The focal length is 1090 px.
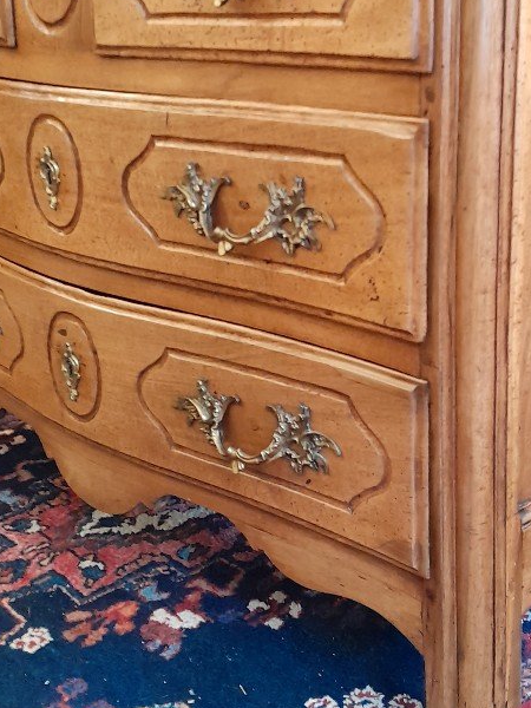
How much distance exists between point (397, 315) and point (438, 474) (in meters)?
0.15

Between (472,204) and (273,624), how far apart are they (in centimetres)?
71

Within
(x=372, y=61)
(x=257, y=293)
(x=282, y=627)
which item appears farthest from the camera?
(x=282, y=627)

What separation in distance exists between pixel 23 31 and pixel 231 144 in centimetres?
39

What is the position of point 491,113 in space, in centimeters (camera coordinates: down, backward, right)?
(-19, -86, 18)

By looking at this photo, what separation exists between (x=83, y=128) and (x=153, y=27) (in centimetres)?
18

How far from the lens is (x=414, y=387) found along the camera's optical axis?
974 millimetres

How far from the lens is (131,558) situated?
1.58 m

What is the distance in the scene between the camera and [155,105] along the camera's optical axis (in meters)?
1.12

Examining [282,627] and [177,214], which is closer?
[177,214]

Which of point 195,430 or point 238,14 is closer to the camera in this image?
point 238,14

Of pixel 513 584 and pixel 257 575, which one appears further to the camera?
pixel 257 575

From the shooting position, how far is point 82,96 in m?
1.21

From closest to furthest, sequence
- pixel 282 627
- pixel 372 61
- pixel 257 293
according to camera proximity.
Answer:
pixel 372 61 → pixel 257 293 → pixel 282 627

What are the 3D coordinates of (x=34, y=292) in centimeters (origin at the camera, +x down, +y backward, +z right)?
(-8, -139, -29)

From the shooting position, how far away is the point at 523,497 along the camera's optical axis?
3.37ft

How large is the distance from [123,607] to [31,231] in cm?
51

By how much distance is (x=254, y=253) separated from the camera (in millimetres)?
1070

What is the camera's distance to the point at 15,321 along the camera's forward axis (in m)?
1.45

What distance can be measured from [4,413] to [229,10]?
52.7 inches

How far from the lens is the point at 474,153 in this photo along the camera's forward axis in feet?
2.86

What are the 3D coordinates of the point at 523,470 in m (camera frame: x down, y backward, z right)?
(0.11, -1.02, 0.24)

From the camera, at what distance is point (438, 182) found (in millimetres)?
898
